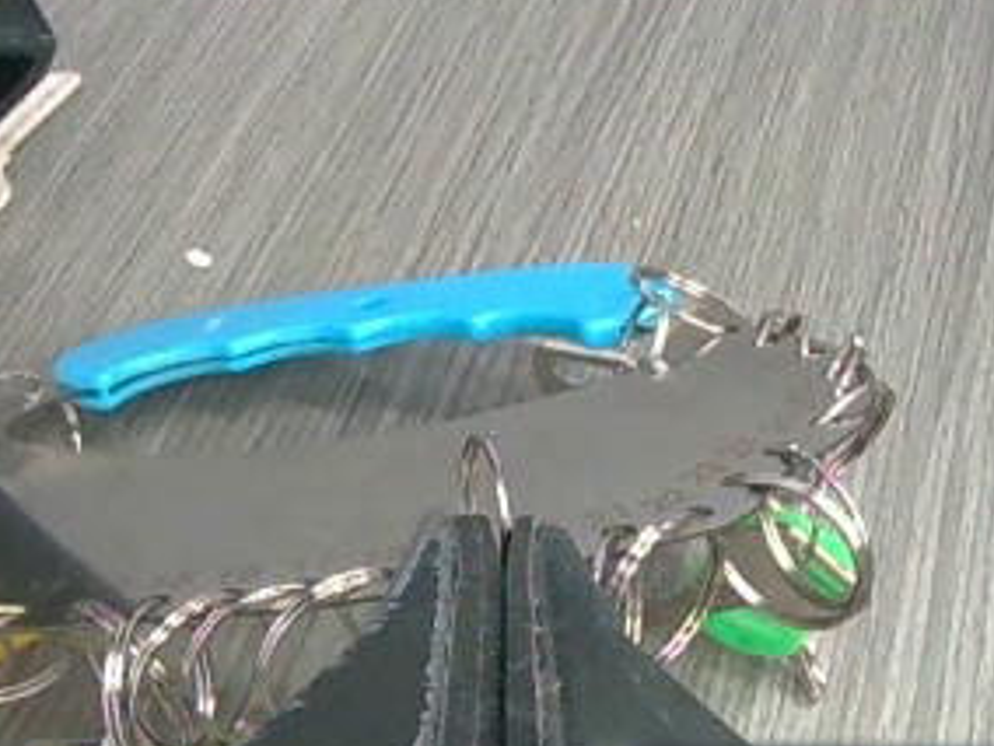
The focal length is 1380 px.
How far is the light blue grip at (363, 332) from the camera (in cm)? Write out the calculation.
True size ≈ 10.9 cm
Opposite edges: (56, 371), (640, 298)
Apparent size = √((640 − 56)² + (371 − 298)²) = 589 px
Depth = focal length × true size ÷ apparent size = 1380 × 10.9 ÷ 589 = 25.5 cm
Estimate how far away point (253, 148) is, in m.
0.307
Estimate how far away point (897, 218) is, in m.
0.323
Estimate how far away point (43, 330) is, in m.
0.274
